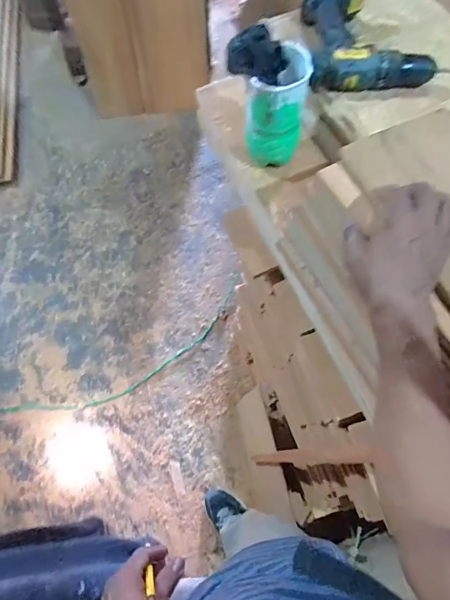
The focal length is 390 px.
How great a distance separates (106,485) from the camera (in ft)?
3.989

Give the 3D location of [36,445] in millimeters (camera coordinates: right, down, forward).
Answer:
(-628, 489, 1246)

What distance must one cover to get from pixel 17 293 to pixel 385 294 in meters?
1.430

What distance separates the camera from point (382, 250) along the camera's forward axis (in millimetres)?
370

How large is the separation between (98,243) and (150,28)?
0.790 metres

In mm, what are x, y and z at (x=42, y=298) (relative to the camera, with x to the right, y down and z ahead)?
(-682, 0, 1448)

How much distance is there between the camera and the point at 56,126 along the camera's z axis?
1.663 meters

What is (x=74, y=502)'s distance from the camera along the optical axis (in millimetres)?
1192

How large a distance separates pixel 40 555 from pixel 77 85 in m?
1.741

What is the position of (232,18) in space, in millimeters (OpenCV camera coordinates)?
(36, -1308, 1932)

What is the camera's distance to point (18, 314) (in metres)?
1.418

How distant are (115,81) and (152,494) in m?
1.566

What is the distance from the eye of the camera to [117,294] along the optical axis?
1.464 meters

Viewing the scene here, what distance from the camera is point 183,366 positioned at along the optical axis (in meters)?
1.377

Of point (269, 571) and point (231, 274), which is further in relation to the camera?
point (231, 274)

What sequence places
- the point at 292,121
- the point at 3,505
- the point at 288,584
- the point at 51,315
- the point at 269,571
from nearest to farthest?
the point at 288,584 → the point at 269,571 → the point at 292,121 → the point at 3,505 → the point at 51,315

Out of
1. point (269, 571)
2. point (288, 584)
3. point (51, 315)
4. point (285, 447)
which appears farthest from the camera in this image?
point (51, 315)

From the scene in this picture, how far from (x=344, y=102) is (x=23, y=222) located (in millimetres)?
1327

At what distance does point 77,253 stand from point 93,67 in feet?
2.374

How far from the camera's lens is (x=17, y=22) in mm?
1703

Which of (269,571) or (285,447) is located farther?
(285,447)

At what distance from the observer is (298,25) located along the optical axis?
2.324ft
